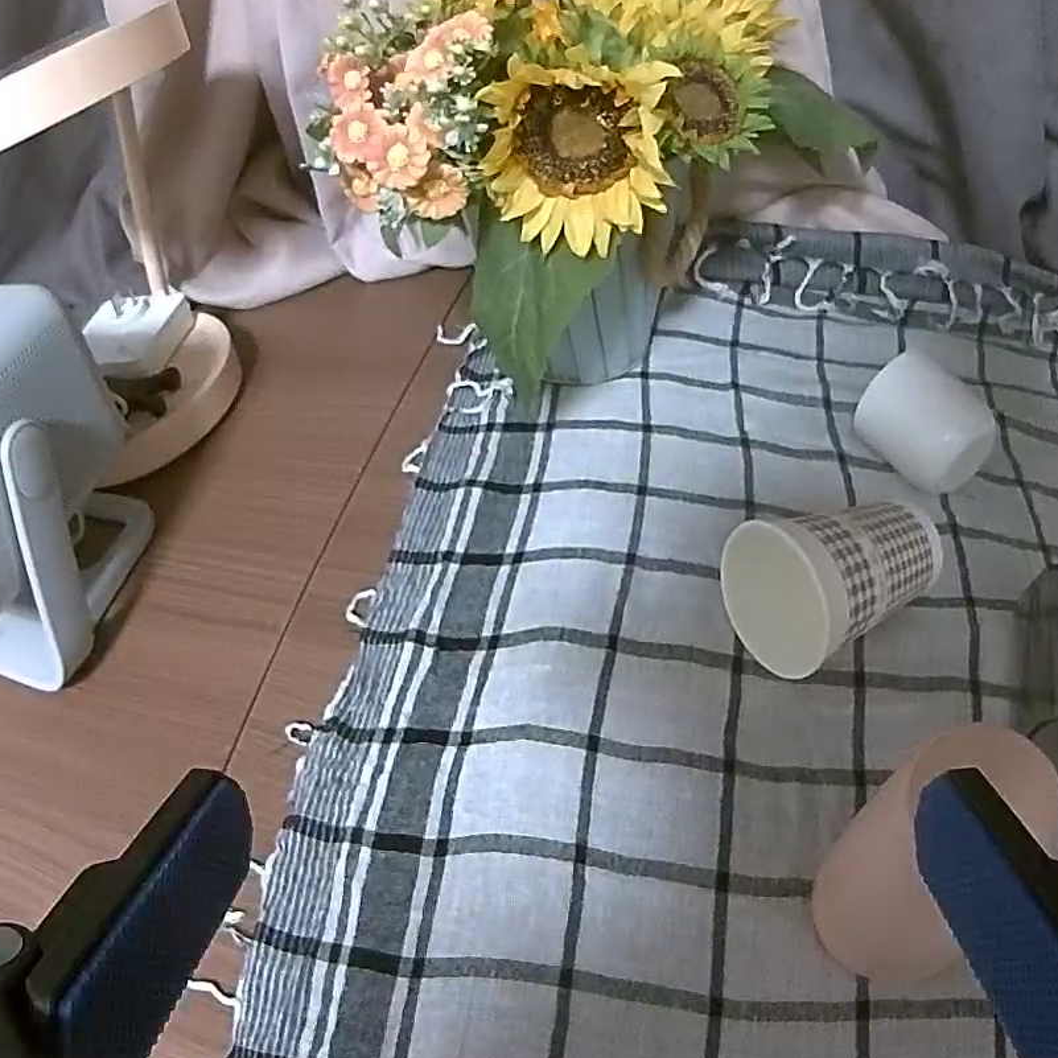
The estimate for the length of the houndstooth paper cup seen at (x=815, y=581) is 10.0 cm.
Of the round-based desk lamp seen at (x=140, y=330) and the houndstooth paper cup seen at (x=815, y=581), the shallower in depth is the houndstooth paper cup.
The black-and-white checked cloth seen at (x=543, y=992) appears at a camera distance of 28.1 cm.
